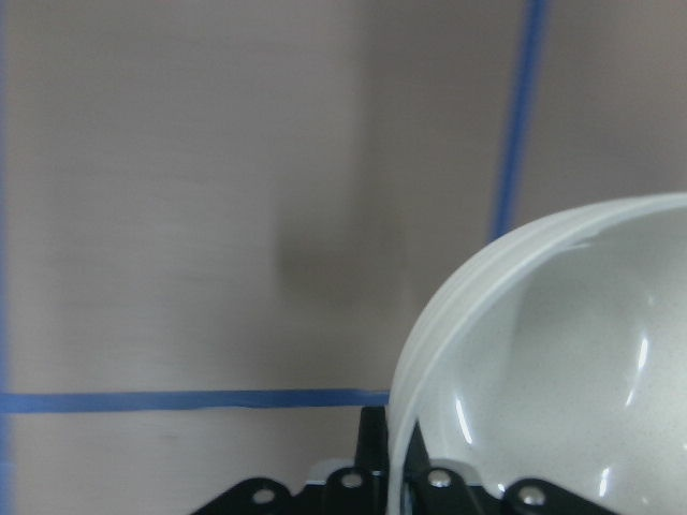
pixel (551, 462) distance from viewpoint (inches)	8.0
pixel (308, 245) camera range (inches)	9.5
pixel (551, 462) / pixel (85, 494) distance (inches)	8.9
pixel (152, 319) camera depth (inches)	9.5
pixel (334, 29) depth value (inches)	8.8
pixel (528, 348) depth from viewpoint (inches)	8.0
pixel (85, 494) z-depth (inches)	10.0
